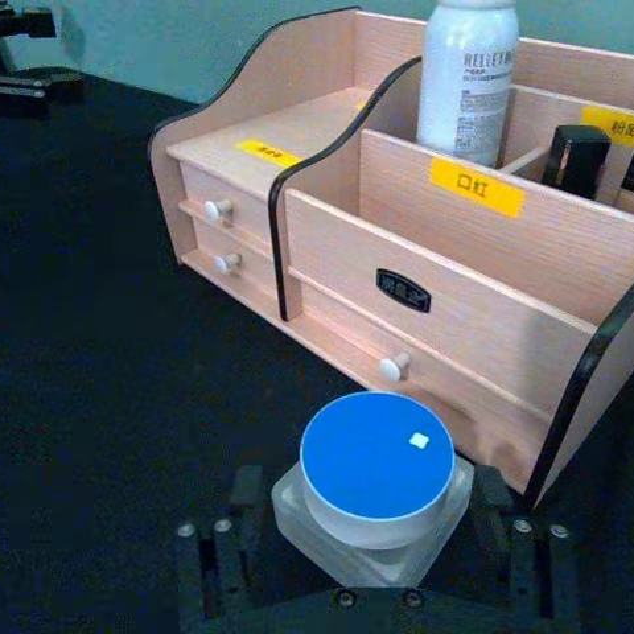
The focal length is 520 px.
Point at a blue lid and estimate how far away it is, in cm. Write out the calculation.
Position in the image: (378, 458)
Endpoints: (301, 456), (453, 456)
Size in the image = 453 - 301 = 152 px
Actual size ≈ 5.2 cm
Depth = focal length × actual size / size in the image = 520 × 5.2 / 152 = 17.8 cm
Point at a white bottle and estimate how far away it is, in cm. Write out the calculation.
Position in the image: (472, 33)
Endpoints: (423, 70), (510, 85)
Size in the image = √((510 - 423)² + (85 - 70)²) = 88 px
Actual size ≈ 4.2 cm
Depth = focal length × actual size / size in the image = 520 × 4.2 / 88 = 24.8 cm
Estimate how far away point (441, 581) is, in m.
0.202
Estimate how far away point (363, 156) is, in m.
0.286
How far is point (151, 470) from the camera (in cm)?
24.1
